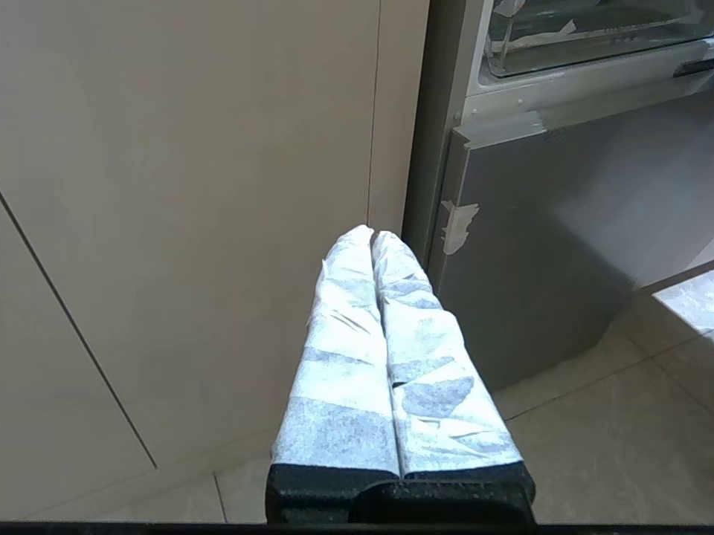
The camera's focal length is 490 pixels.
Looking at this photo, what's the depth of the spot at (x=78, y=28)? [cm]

around 41.6cm

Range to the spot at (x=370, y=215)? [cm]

around 74.8cm

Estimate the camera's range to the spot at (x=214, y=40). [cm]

around 48.0cm

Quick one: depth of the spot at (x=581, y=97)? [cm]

around 76.0cm

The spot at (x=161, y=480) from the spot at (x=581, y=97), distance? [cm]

around 104.5cm

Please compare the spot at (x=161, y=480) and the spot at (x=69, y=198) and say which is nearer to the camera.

the spot at (x=69, y=198)

